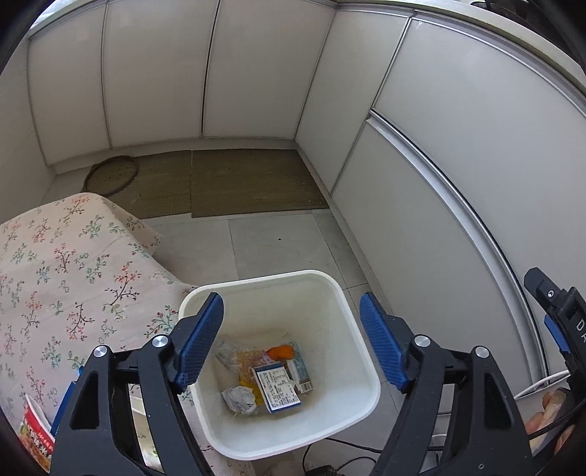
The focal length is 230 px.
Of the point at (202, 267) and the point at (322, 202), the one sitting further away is the point at (322, 202).
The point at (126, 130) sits 629 mm from the camera.
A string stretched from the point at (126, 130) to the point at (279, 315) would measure 880 mm.
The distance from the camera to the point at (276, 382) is 349 mm.
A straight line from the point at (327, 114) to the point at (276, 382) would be 782 mm long.
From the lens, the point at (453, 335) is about 343 mm away.
